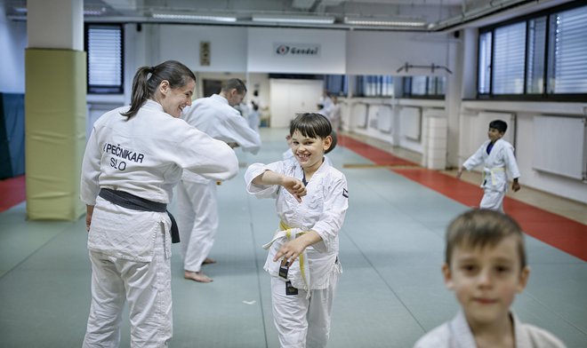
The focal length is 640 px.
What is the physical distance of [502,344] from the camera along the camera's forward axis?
161 cm

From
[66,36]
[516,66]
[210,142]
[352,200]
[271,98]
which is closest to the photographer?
[210,142]

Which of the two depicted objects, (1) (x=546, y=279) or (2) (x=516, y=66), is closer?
(1) (x=546, y=279)

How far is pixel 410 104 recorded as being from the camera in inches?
758

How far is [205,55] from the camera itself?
14602 mm

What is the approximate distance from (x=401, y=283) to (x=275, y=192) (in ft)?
9.04

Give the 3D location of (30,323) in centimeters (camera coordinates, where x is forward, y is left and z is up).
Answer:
(445, 183, -104)

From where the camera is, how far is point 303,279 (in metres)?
3.08

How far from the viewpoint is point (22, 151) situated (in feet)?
42.4

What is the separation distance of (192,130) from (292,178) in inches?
20.1

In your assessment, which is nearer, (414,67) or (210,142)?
(210,142)

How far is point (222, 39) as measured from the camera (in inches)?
579

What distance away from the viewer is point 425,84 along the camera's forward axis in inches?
733

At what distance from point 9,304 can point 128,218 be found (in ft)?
8.32

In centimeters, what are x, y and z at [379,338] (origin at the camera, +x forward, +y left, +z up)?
(425, -57, -110)

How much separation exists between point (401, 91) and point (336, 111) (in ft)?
7.92

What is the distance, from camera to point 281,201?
10.4ft

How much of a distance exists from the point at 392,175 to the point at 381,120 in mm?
8477

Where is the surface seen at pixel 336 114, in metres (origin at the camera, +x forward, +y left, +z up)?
(19.84, -1.34, 1.84)

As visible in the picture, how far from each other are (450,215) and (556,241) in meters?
1.87

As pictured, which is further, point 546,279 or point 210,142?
point 546,279

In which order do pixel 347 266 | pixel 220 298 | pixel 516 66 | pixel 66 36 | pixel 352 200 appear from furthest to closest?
pixel 516 66, pixel 352 200, pixel 66 36, pixel 347 266, pixel 220 298

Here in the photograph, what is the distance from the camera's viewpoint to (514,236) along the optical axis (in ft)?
5.06
